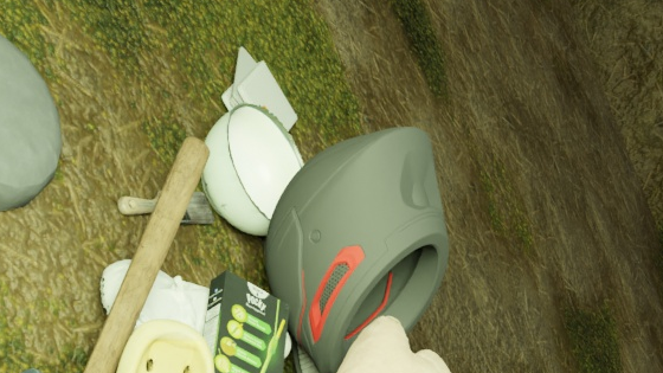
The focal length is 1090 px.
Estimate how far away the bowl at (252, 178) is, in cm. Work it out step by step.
Opposite edges: (272, 115), (219, 216)
Physical size across the view: about 12.9 cm
Size in pixels = sqrt((272 - 219)^2 + (216 - 115)^2) = 114 px
Distance = focal length * physical size / size in pixels = 1090 * 12.9 / 114 = 123.3 cm
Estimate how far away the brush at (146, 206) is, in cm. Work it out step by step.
Opposite edges: (117, 208), (211, 208)
Physical size across the view: about 9.9 cm
Size in pixels = 211 - 117 = 94 px
Distance = focal length * physical size / size in pixels = 1090 * 9.9 / 94 = 114.8 cm
